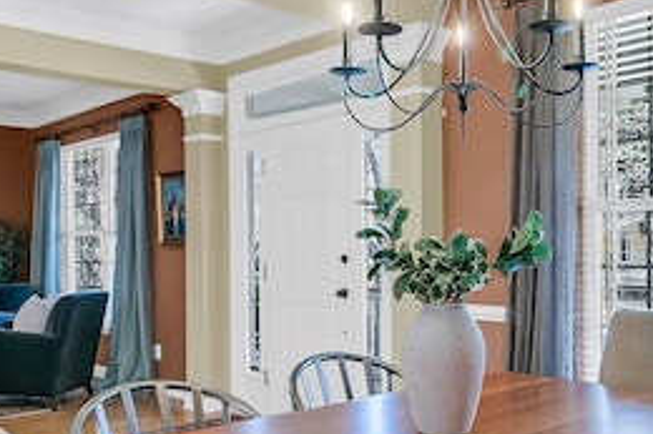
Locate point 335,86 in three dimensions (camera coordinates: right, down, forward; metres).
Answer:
(0.07, -0.78, 4.79)

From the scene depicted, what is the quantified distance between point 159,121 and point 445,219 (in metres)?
3.30

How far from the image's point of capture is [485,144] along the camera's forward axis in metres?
3.81

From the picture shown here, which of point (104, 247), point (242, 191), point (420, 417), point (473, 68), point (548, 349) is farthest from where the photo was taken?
point (104, 247)

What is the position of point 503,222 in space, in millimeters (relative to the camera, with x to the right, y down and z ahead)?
(862, 28, 3686)

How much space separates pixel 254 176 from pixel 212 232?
22.3 inches

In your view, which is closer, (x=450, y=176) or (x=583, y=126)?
(x=583, y=126)

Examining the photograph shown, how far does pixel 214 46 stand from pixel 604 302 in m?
3.44

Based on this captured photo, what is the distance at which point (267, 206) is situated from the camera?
5.26m

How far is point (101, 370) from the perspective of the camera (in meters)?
7.03

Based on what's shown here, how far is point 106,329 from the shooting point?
714cm

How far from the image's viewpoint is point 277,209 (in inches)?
204

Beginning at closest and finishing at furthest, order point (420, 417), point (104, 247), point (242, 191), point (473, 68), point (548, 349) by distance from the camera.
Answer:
point (420, 417) < point (548, 349) < point (473, 68) < point (242, 191) < point (104, 247)

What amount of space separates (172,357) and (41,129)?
334cm

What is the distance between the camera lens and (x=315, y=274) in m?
4.87

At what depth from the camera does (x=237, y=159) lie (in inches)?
218

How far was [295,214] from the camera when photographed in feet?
16.5

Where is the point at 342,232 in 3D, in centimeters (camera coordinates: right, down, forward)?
(11, 10, 470)

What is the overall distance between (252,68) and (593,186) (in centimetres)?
276

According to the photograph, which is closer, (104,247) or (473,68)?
(473,68)

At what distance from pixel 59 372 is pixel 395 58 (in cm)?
348

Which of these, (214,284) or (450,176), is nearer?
(450,176)

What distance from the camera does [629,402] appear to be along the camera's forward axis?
2.02 m
